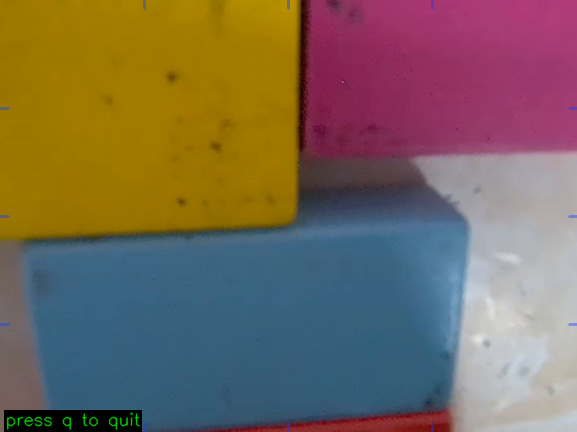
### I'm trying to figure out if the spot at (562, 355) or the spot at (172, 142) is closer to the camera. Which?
the spot at (172, 142)

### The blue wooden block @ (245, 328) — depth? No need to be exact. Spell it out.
seventy-six millimetres

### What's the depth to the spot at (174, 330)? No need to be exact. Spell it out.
seventy-four millimetres

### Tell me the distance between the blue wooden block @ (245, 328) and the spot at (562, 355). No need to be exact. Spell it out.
sixty-two millimetres

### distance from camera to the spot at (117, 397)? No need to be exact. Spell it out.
seventy-seven millimetres

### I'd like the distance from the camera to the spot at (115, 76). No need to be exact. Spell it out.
sixty-one millimetres

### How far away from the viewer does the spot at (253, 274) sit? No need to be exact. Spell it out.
seventy-three millimetres

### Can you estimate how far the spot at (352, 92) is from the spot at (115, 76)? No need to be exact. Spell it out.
twenty-seven millimetres

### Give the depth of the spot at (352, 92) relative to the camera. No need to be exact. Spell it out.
sixty-six millimetres

